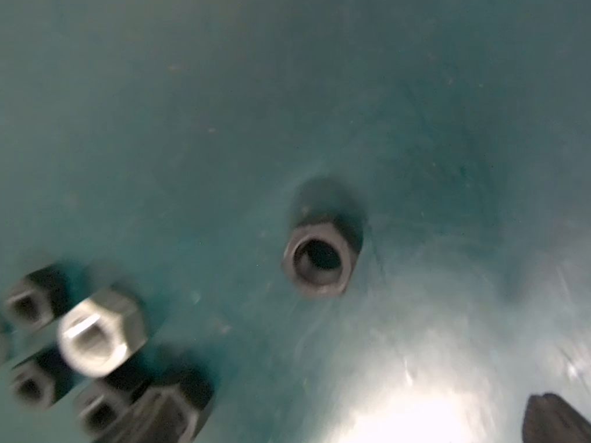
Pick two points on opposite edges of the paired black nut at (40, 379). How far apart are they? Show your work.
Actual size ≈ 1.8 cm
Edge pixels: (27, 359), (55, 402)
Apparent size = √((55 - 27)² + (402 - 359)²) = 51 px
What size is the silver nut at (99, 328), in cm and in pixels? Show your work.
Actual size ≈ 2.4 cm
Edge pixels: (79, 303), (124, 361)
Apparent size = √((124 - 79)² + (361 - 303)²) = 73 px
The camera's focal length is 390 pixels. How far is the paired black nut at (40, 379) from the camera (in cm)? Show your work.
Depth = focal length · actual size / apparent size = 390 · 1.8 / 51 = 13.8 cm
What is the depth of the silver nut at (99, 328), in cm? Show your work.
Depth = focal length · actual size / apparent size = 390 · 2.4 / 73 = 12.8 cm
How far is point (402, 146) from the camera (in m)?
0.114
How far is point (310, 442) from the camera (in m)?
0.137
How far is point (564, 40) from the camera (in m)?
0.102
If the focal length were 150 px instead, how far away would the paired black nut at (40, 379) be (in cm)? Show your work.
Depth = focal length · actual size / apparent size = 150 · 1.8 / 51 = 5.3 cm
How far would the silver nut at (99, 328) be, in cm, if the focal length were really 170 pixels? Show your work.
Depth = focal length · actual size / apparent size = 170 · 2.4 / 73 = 5.6 cm
